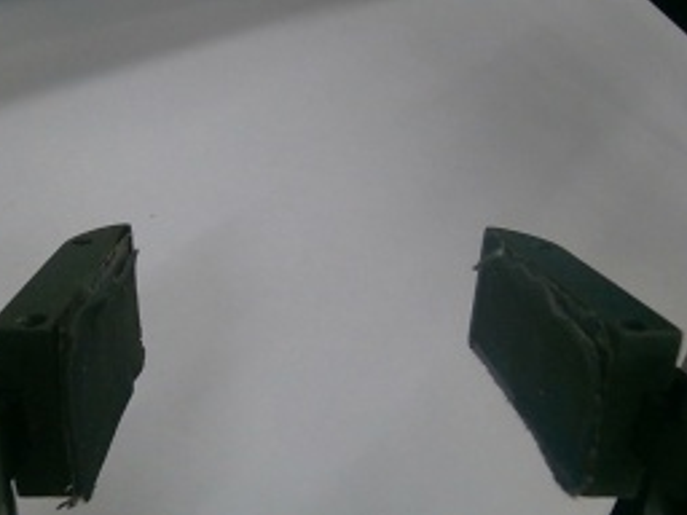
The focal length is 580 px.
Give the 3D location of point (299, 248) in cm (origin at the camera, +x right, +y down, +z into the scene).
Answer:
(-1.6, -0.3, 20.1)

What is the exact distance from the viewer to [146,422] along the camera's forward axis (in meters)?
0.145

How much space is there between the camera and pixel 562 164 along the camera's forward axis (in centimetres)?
31.3

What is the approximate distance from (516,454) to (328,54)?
18.3cm

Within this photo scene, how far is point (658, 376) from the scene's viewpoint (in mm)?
77

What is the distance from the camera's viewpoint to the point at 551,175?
30.2 cm

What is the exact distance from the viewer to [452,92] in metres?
0.299

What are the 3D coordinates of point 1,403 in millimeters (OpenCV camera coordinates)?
(-44, 19, 69)

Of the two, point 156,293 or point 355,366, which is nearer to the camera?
point 156,293

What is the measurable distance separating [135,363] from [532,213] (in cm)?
21.9

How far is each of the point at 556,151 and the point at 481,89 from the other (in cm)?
5.0

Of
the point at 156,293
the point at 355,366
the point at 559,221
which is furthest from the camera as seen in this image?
the point at 559,221

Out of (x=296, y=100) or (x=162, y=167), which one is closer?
(x=162, y=167)

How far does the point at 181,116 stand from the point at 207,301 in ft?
0.244

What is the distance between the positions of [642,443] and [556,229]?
21.4cm

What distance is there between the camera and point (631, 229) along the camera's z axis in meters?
0.312

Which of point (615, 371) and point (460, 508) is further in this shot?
point (460, 508)

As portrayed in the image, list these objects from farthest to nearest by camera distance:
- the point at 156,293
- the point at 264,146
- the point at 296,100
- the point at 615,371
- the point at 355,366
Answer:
the point at 296,100, the point at 264,146, the point at 355,366, the point at 156,293, the point at 615,371

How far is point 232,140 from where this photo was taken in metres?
0.211

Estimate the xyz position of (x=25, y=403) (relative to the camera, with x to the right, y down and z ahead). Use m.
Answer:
(-0.041, 0.019, 0.070)

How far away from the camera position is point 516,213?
272 millimetres

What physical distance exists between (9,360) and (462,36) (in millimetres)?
318

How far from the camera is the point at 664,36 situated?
1.609ft
